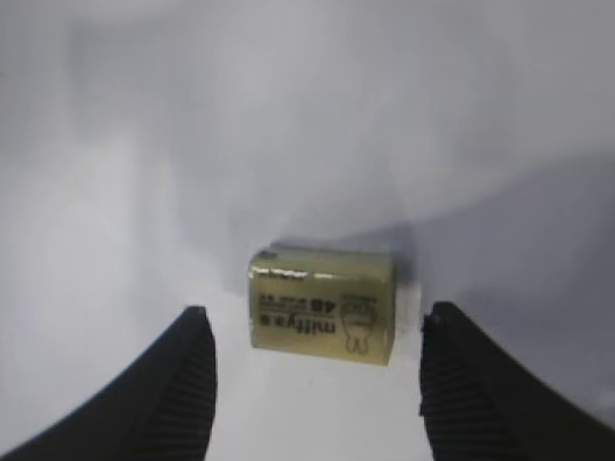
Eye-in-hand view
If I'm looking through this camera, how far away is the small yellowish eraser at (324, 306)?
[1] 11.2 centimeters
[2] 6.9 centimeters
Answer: [1]
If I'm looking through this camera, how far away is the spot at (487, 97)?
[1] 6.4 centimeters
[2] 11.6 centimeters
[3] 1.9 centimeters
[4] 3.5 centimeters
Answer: [2]
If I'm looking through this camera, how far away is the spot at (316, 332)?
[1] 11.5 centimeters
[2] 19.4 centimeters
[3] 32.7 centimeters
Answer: [1]
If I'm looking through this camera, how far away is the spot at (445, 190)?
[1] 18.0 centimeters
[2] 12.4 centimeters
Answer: [2]
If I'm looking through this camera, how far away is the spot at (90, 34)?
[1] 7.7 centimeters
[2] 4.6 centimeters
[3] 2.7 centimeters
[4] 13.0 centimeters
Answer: [4]
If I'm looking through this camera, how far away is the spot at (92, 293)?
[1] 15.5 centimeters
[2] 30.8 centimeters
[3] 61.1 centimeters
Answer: [1]
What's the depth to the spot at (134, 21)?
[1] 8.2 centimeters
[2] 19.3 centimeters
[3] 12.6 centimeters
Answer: [3]
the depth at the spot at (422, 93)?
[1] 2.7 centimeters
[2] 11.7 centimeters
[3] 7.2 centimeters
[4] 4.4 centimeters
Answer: [2]
